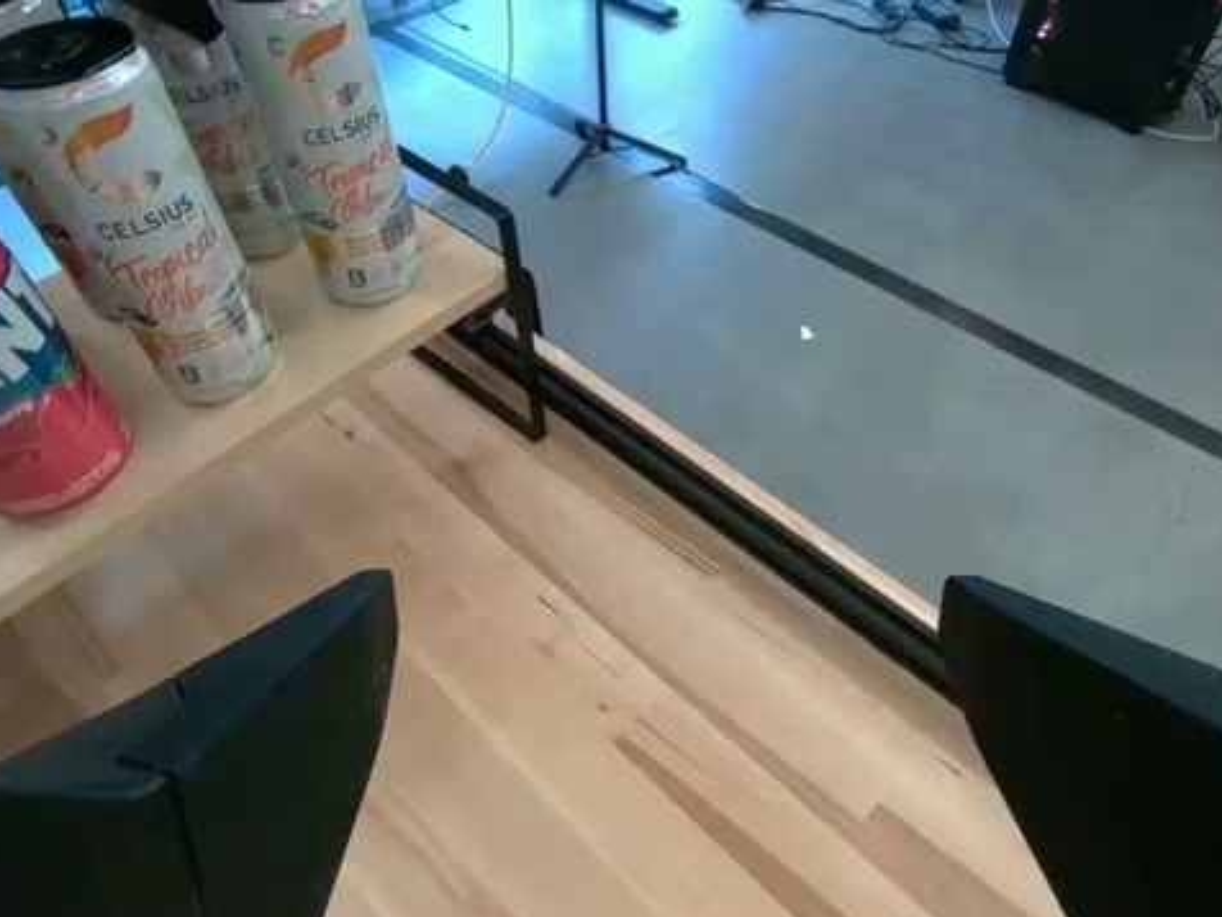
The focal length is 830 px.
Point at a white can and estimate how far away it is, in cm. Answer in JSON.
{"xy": [73, 86], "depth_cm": 28.1}
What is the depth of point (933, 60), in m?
2.72
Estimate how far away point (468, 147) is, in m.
2.48
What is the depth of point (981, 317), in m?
1.92
